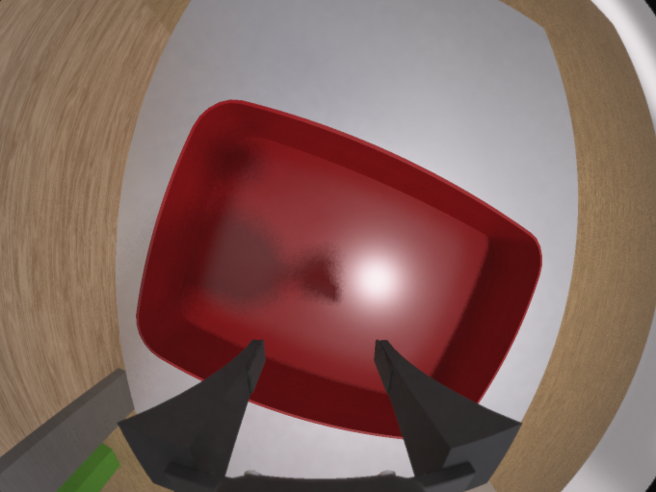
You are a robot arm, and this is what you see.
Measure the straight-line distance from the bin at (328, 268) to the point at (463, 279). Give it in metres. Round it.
~0.15 m
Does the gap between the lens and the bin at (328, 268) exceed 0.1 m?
Yes
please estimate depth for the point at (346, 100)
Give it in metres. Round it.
~0.23 m
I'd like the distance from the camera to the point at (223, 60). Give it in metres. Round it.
~0.22 m
